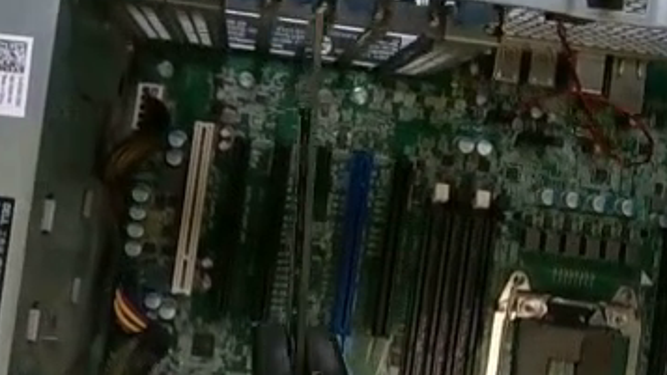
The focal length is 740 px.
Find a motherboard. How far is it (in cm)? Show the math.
Pixel: (501, 196)
Edges: (119, 209), (660, 254)
Size in pixels = sqrt((660 - 119)^2 + (254 - 209)^2) = 543 px
Physical size ≈ 28.0 cm
Depth = focal length * physical size / size in pixels = 740 * 28.0 / 543 = 38.2 cm
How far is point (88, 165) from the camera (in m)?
0.313
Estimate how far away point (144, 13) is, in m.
0.301
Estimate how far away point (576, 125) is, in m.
0.378
